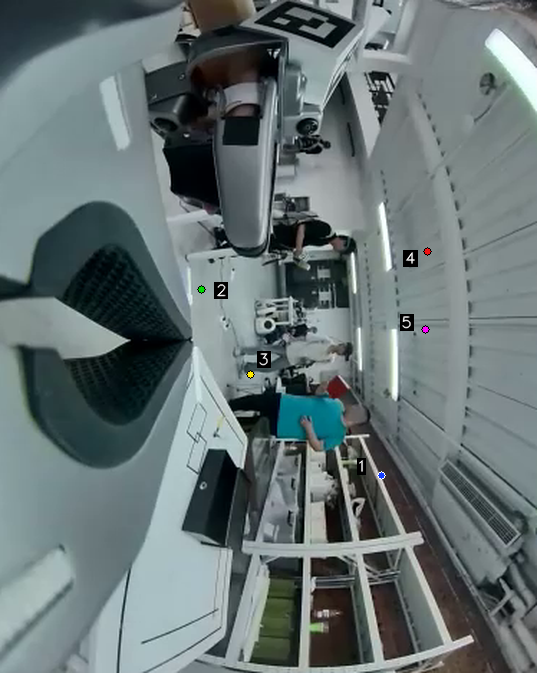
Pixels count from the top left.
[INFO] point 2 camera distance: 2.3 m
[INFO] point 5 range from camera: 2.8 m
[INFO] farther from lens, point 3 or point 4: Point 3
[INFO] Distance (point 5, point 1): 2.5 m
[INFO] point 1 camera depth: 3.0 m
